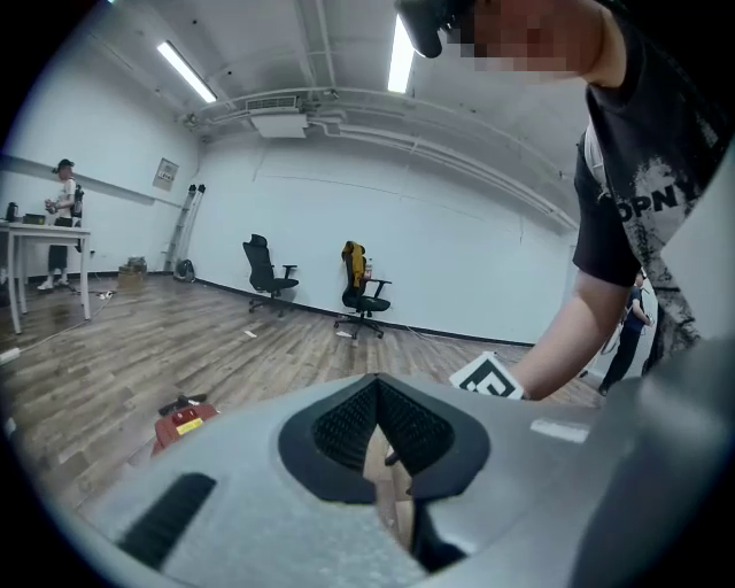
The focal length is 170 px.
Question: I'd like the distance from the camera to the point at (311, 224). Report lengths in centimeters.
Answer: around 257 centimeters

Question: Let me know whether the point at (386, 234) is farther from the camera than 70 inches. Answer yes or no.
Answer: yes

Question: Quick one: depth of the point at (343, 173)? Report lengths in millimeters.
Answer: around 2509 millimeters

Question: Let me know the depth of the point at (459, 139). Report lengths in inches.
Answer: around 90 inches

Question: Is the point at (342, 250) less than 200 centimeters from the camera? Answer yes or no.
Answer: no

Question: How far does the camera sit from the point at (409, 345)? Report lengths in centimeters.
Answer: around 215 centimeters

